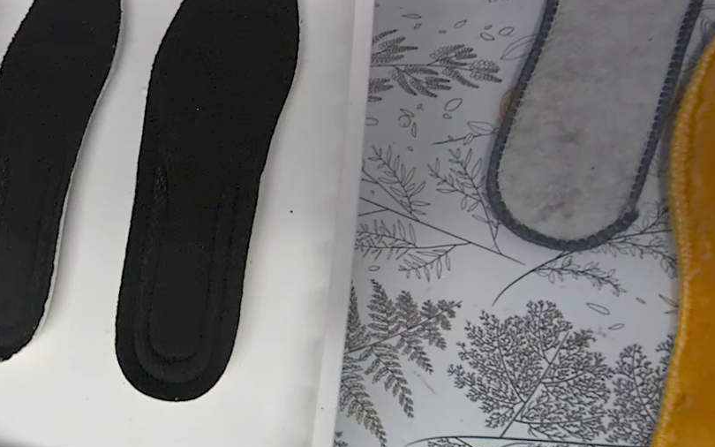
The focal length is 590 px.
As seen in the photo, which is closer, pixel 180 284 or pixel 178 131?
pixel 180 284

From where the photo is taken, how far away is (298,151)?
1.043 feet

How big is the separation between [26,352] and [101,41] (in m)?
0.171

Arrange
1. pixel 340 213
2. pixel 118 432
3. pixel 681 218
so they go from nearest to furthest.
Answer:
pixel 340 213 → pixel 118 432 → pixel 681 218

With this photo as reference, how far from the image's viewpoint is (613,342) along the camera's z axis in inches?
11.73

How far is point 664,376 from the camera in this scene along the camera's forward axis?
0.295 m

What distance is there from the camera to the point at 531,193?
0.310 m

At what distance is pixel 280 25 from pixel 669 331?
0.220m

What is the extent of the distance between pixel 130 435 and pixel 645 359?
23.3cm

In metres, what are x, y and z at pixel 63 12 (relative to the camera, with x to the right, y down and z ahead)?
(-0.171, -0.118, 0.325)

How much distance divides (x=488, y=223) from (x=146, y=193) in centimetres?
16.6

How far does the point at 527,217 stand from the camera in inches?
12.11

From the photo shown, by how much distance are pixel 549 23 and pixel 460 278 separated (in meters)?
0.123

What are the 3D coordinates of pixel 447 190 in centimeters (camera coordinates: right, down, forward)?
(3.8, -1.4, 31.5)

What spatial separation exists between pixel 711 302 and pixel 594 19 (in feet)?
0.421

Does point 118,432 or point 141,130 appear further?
point 141,130

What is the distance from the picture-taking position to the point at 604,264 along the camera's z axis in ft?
1.004

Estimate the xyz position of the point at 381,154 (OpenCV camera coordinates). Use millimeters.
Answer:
(8, -32, 320)

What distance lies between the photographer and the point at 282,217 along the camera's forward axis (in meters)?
0.310

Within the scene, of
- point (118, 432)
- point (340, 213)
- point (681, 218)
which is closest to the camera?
point (340, 213)

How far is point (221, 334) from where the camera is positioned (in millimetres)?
280

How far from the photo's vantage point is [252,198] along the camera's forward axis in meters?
0.298
